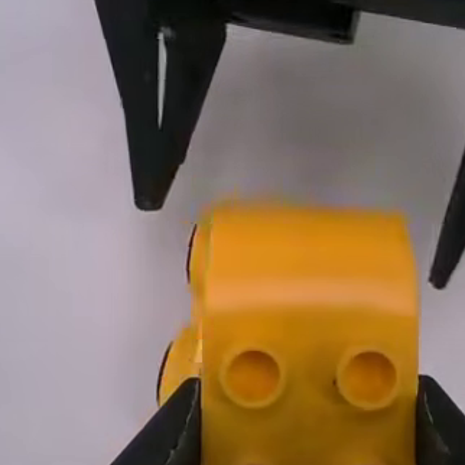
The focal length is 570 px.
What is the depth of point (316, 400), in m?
0.082
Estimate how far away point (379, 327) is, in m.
0.084
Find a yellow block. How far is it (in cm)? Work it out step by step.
Pixel: (306, 293)
Opposite edges: (201, 376), (416, 376)
Apparent span = 416 - 201 = 215 px
Actual span ~ 3.2 cm
Distance from the camera = focal length * actual span / apparent span = 570 * 3.2 / 215 = 8.5 cm
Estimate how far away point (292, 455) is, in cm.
8.1
